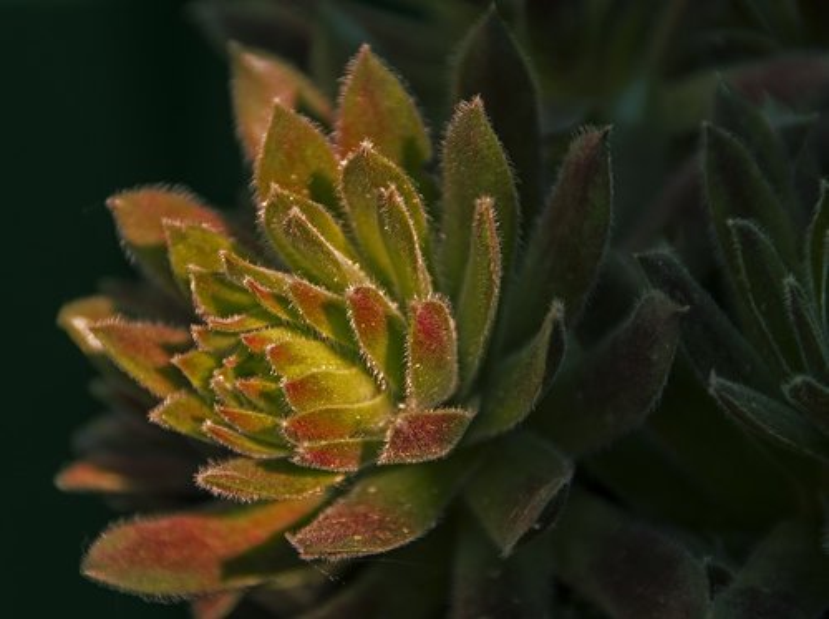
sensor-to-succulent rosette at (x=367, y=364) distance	19.3 centimeters
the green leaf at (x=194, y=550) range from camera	19.9 centimeters
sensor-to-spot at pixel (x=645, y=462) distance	20.7 centimeters
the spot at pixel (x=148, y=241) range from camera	20.5 centimeters
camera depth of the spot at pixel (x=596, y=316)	20.2 centimeters
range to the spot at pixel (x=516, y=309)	20.2 centimeters
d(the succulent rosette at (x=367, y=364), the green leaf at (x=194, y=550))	2.4 centimeters
